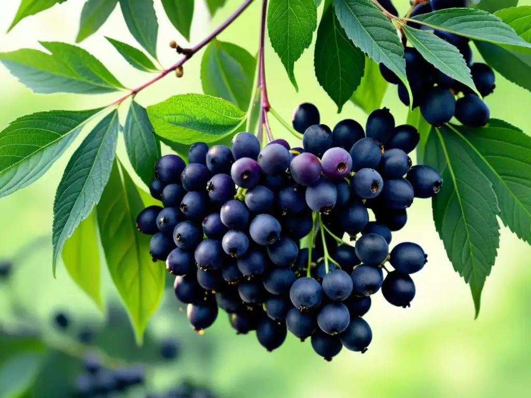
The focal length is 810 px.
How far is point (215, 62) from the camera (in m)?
0.261
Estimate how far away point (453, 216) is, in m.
0.211
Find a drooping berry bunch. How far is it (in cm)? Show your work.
Position in the image: (292, 228)
Endpoints: (152, 254), (438, 190)
Size in pixels = √((438 - 152)² + (254 - 190)²) = 293 px
Actual size ≈ 7.0 cm
Depth = focal length · actual size / size in pixels = 810 · 7.0 / 293 = 19.4 cm
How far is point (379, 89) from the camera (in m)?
0.243
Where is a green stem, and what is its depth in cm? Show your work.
Position in the image: (285, 124)
Endpoints: (269, 109), (302, 139)
Size in pixels = √((302 - 269)² + (139 - 109)²) = 45 px
Actual size ≈ 1.2 cm
Depth = focal length · actual size / size in pixels = 810 · 1.2 / 45 = 21.6 cm
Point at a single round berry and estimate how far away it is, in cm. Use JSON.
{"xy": [424, 181], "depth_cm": 19.8}
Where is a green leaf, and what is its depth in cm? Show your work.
Position in the image: (464, 209)
Endpoints: (444, 126), (477, 314)
Size in pixels = √((477 - 444)² + (314 - 126)²) = 191 px
Actual size ≈ 5.0 cm
Depth = focal length · actual size / size in pixels = 810 · 5.0 / 191 = 21.2 cm
